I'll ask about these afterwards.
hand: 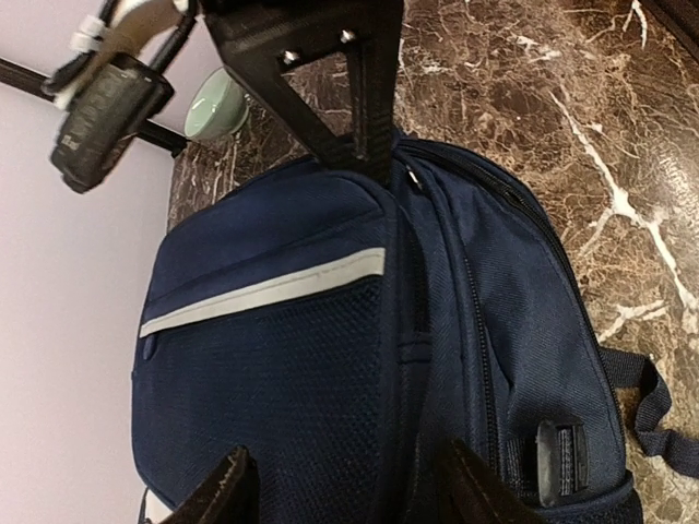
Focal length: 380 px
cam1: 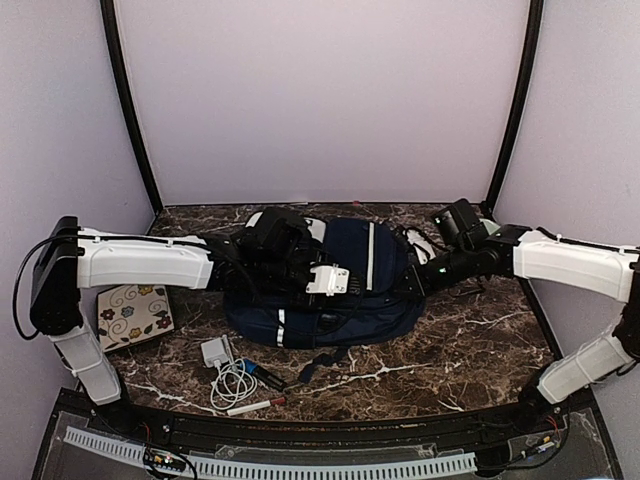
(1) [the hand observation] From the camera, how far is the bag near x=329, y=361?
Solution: About 10.9 centimetres.
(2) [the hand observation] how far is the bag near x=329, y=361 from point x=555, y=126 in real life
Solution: About 22.9 centimetres.
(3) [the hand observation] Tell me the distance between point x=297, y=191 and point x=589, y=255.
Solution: About 17.6 centimetres.
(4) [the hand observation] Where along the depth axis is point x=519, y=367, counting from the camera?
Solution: About 12.5 centimetres.
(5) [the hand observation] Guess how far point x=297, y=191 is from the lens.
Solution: About 15.1 centimetres.
